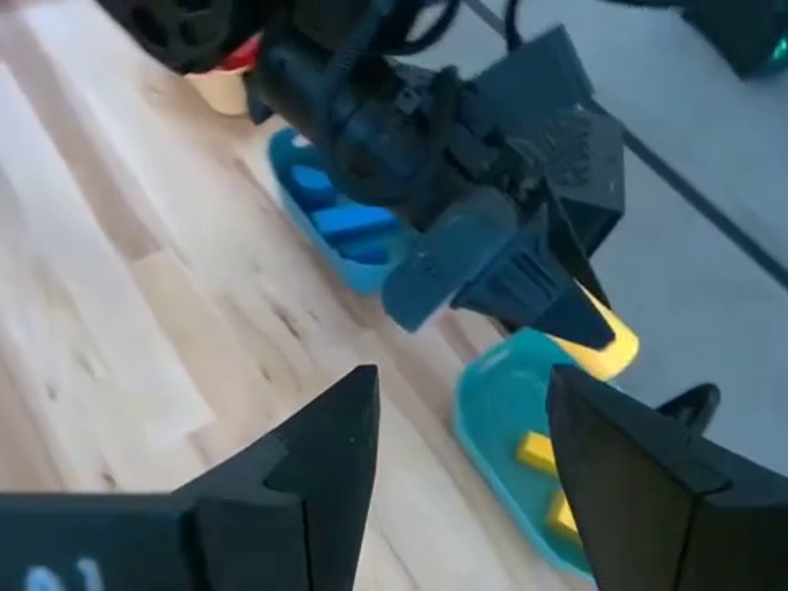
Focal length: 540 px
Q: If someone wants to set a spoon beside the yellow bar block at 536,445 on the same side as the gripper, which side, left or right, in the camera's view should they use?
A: left
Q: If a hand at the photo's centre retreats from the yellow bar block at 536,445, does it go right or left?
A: left
